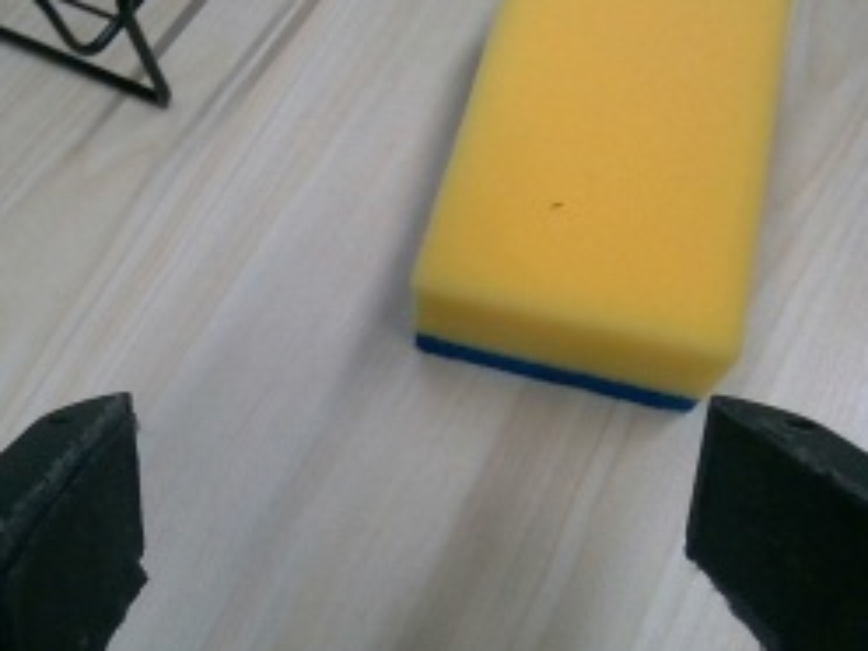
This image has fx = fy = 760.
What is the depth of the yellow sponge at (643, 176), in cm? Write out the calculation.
True size ≈ 6.8 cm
Edges: (456, 147), (760, 195)
Apparent size = sqrt((760 - 456)^2 + (195 - 147)^2) = 308 px
Depth = focal length * true size / apparent size = 760 * 6.8 / 308 = 16.8 cm
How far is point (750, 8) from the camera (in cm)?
18.6
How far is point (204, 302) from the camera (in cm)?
20.7
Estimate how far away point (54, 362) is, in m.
0.205
